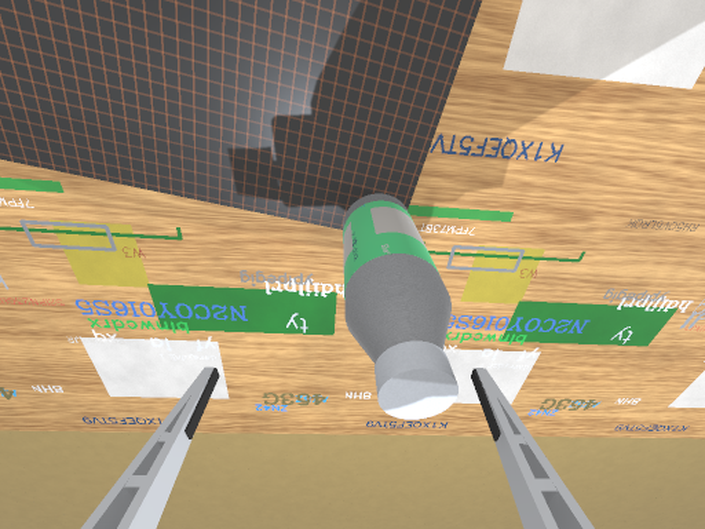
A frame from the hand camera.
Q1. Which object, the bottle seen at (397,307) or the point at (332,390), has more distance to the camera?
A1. The point at (332,390) is deeper.

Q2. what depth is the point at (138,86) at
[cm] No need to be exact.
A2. Approximately 19 centimeters.

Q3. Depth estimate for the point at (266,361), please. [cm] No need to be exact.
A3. Looks like 32 centimeters.

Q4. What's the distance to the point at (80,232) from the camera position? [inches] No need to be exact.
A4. 9 inches from the camera.

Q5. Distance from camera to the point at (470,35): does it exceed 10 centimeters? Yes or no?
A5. Yes

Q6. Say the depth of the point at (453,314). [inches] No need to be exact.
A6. Depth: 12 inches.

